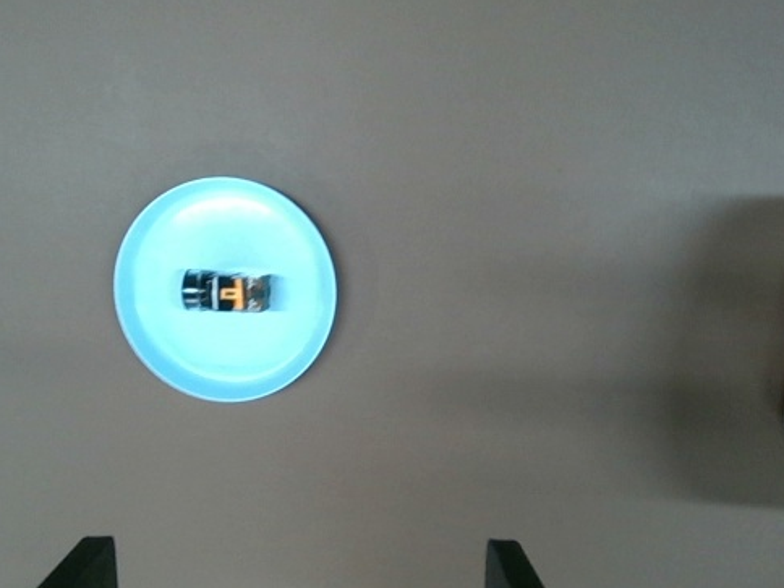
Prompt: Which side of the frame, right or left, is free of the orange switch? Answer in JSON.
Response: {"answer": "right"}

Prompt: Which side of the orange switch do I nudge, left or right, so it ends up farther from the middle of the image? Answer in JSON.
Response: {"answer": "right"}

